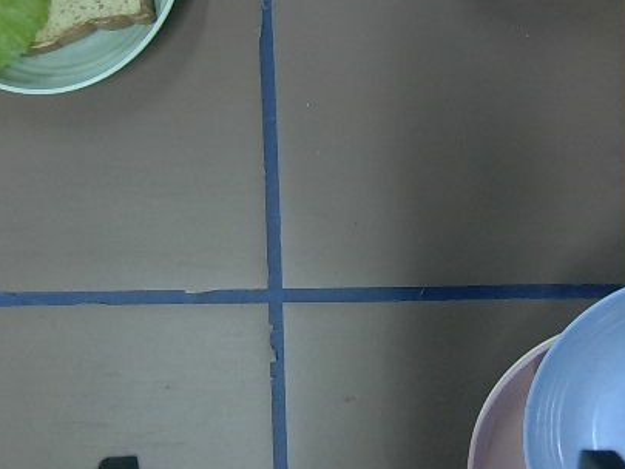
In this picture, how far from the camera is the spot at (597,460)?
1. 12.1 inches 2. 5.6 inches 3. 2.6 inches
2
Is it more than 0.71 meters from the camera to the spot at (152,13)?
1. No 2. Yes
1
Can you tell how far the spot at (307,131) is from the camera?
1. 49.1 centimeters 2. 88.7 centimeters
1
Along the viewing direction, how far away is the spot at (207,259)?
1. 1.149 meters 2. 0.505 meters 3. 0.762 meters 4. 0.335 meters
2
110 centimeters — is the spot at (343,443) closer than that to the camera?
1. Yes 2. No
1
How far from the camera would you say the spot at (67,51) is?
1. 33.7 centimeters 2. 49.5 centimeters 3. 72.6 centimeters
2
